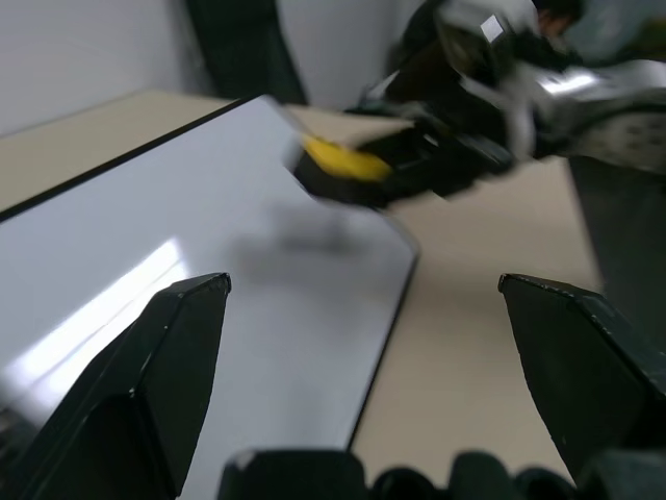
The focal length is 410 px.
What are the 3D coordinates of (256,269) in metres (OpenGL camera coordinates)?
(-0.046, -0.010, -0.243)

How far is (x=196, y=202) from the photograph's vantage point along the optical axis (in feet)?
0.784

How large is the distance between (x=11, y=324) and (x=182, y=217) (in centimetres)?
9.7

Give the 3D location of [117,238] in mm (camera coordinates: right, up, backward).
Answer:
(-107, 7, -197)

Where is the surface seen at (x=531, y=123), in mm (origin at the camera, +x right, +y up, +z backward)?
(118, 77, -240)

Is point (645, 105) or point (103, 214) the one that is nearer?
point (103, 214)

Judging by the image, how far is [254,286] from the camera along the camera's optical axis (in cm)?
23.6

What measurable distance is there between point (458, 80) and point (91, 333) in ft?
0.738

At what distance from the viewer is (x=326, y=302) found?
265 millimetres

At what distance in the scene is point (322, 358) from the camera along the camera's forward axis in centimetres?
24.0

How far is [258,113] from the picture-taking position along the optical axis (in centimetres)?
32.3

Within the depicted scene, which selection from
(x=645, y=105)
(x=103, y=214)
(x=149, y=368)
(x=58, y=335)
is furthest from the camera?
(x=645, y=105)

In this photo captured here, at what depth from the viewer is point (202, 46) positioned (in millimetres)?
886

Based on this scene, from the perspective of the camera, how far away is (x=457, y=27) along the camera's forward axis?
205 millimetres

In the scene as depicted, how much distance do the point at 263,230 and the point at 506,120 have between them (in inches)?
6.27

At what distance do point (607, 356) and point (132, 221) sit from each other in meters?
0.208

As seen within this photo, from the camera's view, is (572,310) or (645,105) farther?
(645,105)

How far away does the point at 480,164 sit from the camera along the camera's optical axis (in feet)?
0.746

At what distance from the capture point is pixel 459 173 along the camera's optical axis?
0.231 metres

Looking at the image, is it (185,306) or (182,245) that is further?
(182,245)

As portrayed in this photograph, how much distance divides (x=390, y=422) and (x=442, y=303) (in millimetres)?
112

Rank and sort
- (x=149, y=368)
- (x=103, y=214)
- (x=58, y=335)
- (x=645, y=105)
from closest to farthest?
(x=149, y=368), (x=58, y=335), (x=103, y=214), (x=645, y=105)

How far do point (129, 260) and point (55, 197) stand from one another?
4.4cm
